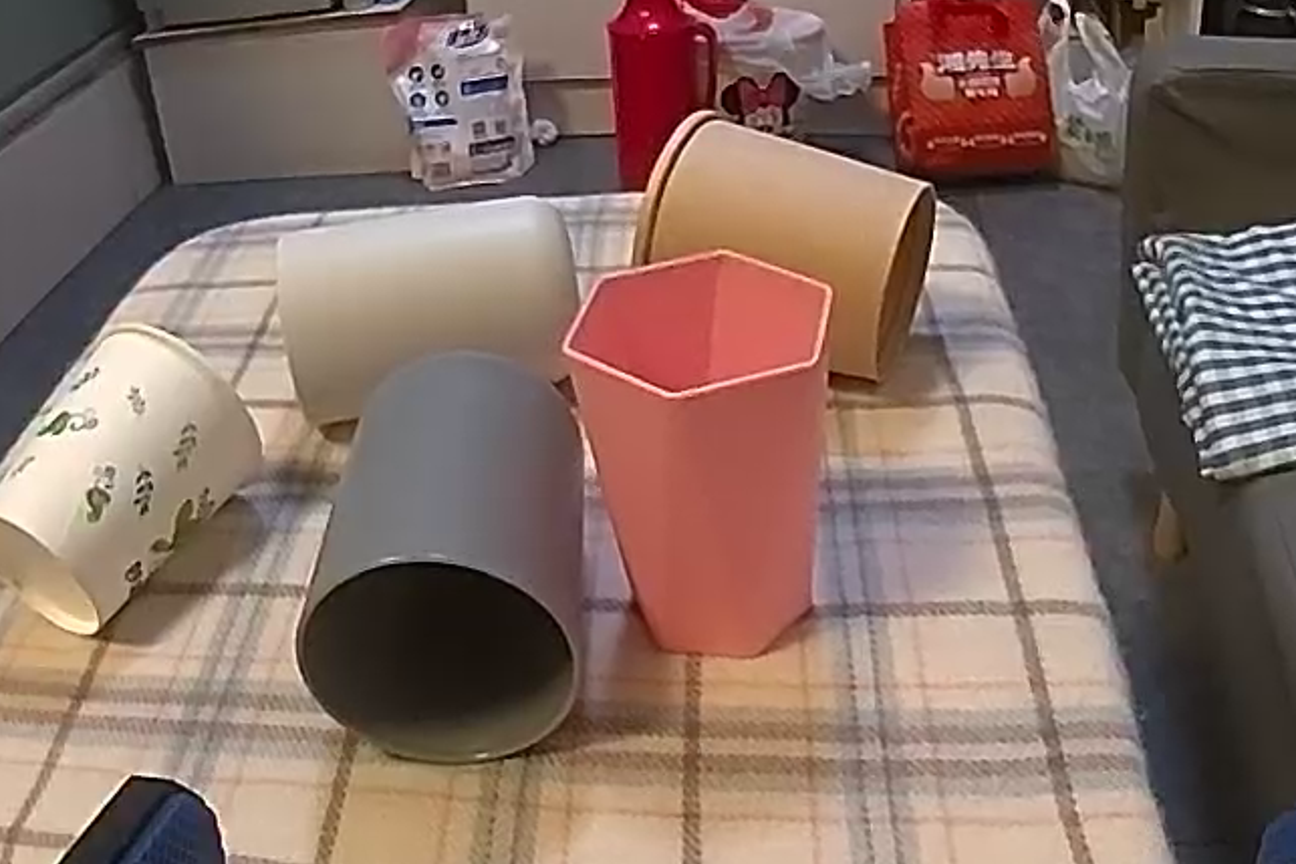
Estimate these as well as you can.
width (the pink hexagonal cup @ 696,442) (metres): 0.058
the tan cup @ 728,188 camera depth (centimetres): 42.0
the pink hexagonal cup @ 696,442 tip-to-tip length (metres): 0.109
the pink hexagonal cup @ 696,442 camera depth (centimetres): 29.1
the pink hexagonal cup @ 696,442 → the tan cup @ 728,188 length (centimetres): 15.6
